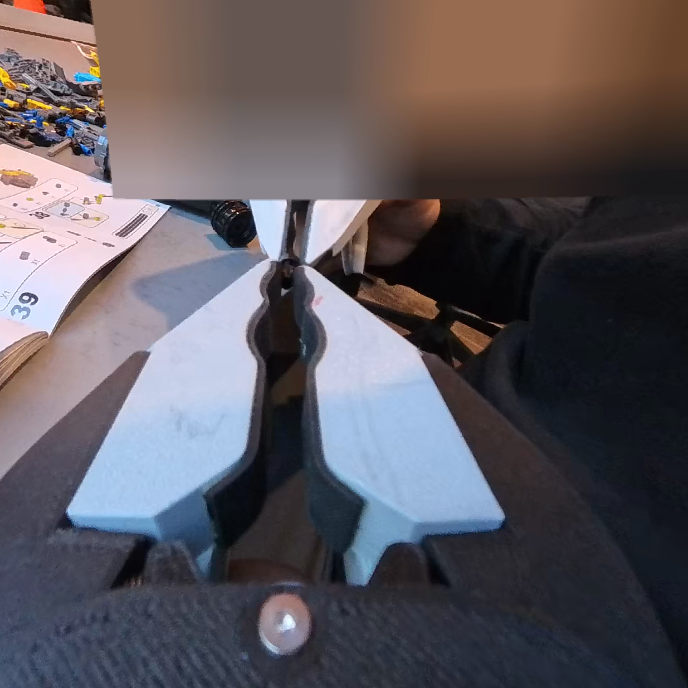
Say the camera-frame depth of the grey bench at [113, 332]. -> approximately 20.0 cm
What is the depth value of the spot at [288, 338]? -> approximately 26.4 cm
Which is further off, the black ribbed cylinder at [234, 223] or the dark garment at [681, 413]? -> the black ribbed cylinder
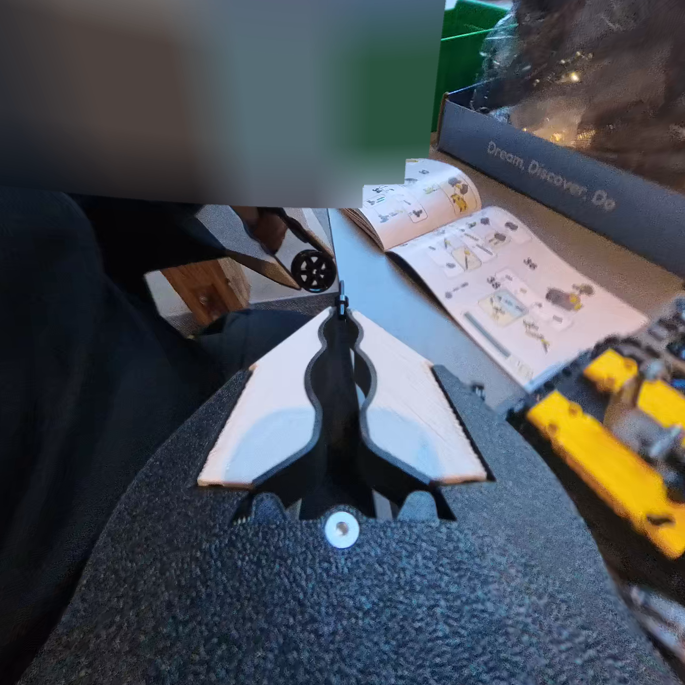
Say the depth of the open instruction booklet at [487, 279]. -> approximately 25.7 cm
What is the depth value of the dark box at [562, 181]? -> approximately 29.1 cm
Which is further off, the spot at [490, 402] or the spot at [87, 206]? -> the spot at [87, 206]
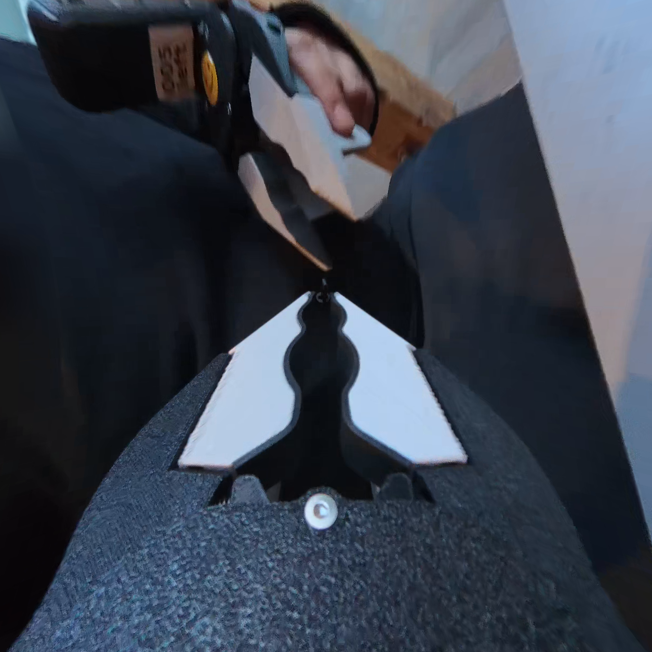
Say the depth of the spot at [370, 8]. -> approximately 143.7 cm
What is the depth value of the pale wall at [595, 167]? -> approximately 8.4 cm
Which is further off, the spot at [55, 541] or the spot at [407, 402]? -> the spot at [55, 541]
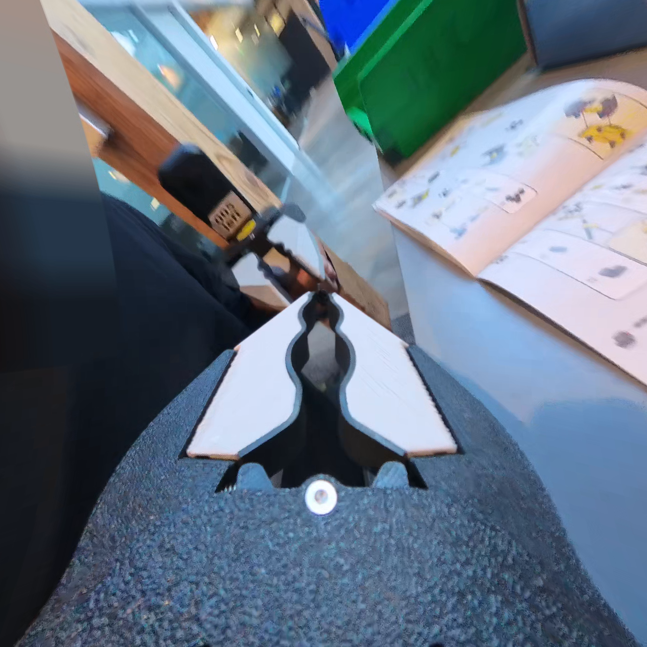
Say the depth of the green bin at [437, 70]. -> approximately 27.5 cm
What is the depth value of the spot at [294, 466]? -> approximately 26.0 cm
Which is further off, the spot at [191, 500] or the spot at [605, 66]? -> the spot at [605, 66]
